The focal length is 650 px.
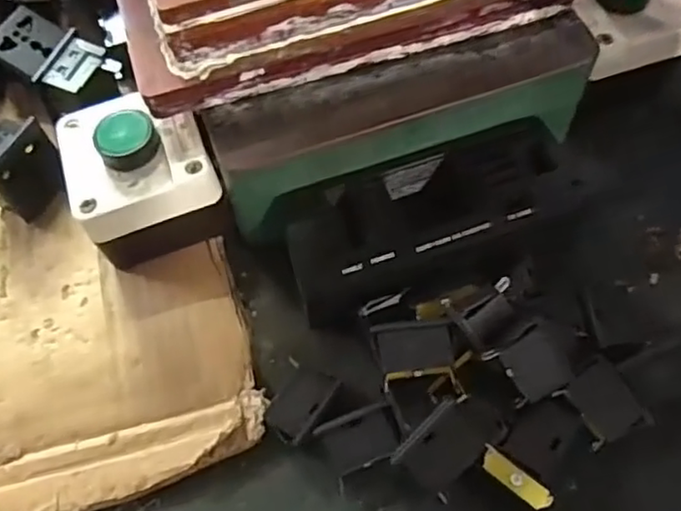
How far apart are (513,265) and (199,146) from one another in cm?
15.9

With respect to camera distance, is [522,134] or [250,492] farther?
[522,134]

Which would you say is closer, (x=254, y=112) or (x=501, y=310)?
(x=501, y=310)

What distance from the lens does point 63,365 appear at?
31.4 centimetres

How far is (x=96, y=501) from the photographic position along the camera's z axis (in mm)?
284

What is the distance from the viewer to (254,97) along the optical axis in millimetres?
313

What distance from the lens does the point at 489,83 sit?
0.322 metres

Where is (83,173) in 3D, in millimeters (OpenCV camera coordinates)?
(-124, -40, 310)

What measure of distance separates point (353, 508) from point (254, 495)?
0.044 meters

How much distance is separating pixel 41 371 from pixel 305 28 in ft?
0.675

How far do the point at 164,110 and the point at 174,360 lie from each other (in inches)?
4.66

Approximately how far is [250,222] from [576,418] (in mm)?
178

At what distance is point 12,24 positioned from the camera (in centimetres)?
37.3

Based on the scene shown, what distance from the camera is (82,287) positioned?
33.7 centimetres

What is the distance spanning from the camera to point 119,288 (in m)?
0.337

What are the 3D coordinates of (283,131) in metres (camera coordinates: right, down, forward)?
(-0.027, -0.059, 0.306)

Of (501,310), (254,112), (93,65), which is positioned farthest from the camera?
(93,65)

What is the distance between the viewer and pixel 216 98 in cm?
30.9

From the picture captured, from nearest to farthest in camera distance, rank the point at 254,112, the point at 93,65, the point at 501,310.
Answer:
1. the point at 501,310
2. the point at 254,112
3. the point at 93,65

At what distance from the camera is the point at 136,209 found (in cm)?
30.6

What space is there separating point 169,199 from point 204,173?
2.1 centimetres

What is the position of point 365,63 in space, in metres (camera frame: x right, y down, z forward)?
(0.012, -0.094, 0.318)
